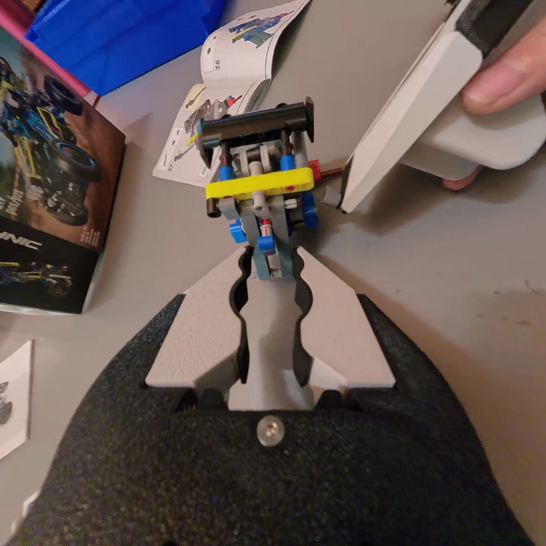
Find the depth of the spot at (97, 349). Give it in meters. 0.213 meters.
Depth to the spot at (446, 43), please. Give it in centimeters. 7.5 centimeters.
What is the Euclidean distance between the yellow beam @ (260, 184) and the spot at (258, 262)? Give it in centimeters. 5.0 centimeters.
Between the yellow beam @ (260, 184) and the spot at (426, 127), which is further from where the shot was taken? The yellow beam @ (260, 184).
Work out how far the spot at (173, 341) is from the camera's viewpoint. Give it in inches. 3.0 inches.
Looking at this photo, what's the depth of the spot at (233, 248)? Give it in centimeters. 19.0 centimeters.
